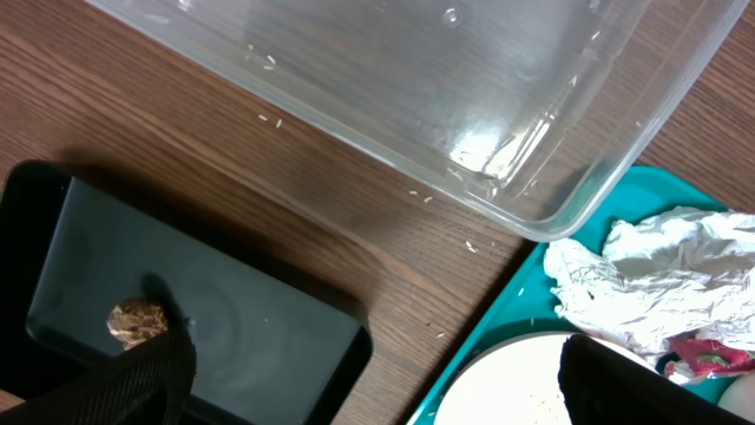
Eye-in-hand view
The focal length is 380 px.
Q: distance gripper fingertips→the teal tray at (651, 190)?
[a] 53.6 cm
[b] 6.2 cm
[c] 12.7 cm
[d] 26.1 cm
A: [d]
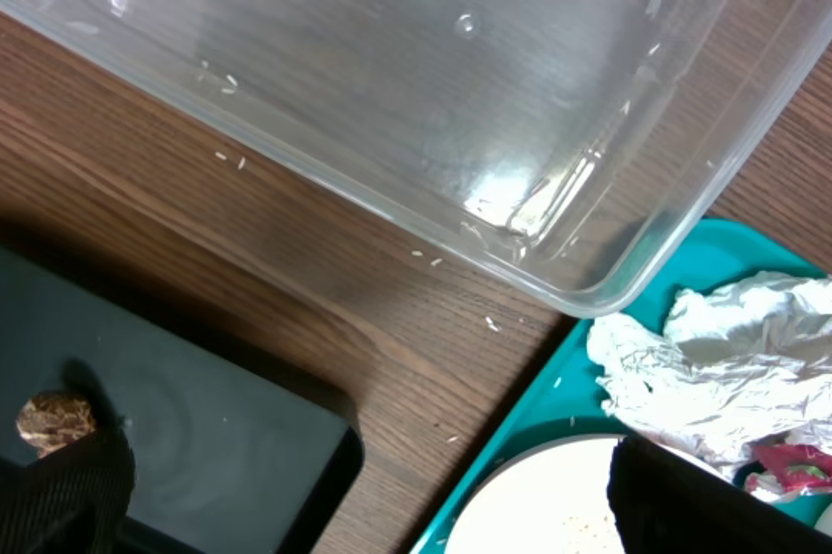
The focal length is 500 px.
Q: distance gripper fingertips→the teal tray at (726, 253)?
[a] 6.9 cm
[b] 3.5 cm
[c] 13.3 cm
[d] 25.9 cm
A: [d]
